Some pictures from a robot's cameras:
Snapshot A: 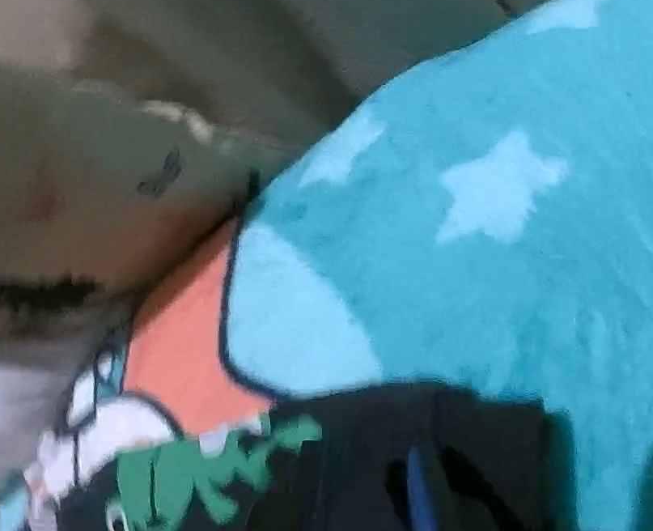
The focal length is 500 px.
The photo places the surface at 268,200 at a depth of 30.9 centimetres.
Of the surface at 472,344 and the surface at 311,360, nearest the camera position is the surface at 472,344.
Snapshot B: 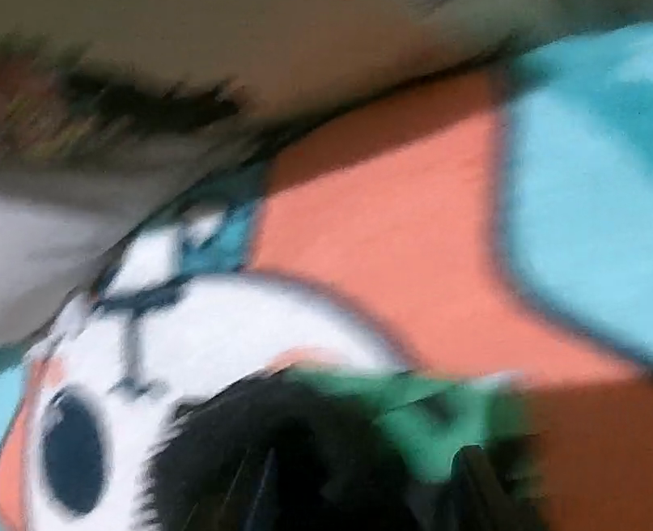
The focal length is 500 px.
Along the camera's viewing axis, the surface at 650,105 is 17.4 centimetres out.
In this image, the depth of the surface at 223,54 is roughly 17.9 centimetres.
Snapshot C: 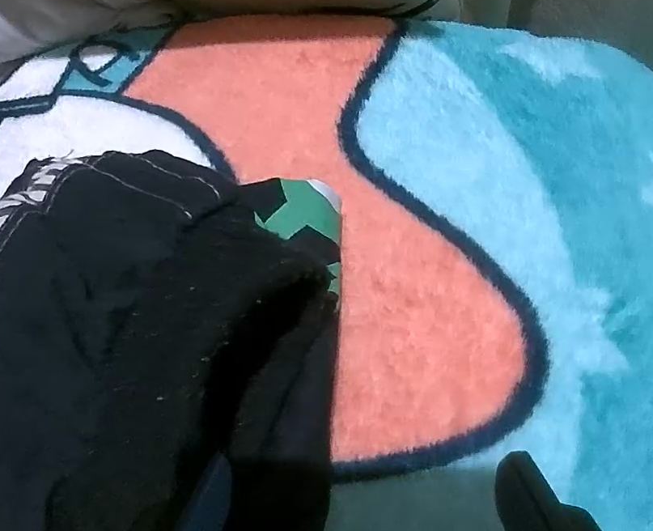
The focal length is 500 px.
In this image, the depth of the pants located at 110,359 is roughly 12.1 centimetres.
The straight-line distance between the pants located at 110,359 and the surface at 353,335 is 8.2 centimetres.
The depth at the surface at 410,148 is 21.0 centimetres.
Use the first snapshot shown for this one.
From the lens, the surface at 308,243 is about 26.2 centimetres away.
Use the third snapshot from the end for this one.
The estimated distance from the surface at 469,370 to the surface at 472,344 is 1.0 centimetres.
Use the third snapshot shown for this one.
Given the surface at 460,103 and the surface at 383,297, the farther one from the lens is the surface at 460,103.
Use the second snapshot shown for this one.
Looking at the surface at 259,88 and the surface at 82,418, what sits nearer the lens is the surface at 259,88.
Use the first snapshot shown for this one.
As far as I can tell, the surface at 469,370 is 16.6 centimetres from the camera.
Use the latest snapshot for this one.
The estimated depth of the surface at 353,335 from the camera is 16.8 centimetres.
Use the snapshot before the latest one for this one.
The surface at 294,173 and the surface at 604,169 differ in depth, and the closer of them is the surface at 604,169.
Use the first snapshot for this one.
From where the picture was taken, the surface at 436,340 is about 18.1 centimetres away.
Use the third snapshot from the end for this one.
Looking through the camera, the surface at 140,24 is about 25.1 centimetres away.
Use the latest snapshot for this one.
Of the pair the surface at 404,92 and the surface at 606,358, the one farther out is the surface at 404,92.
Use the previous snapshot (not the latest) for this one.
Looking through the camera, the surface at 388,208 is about 22.8 centimetres away.
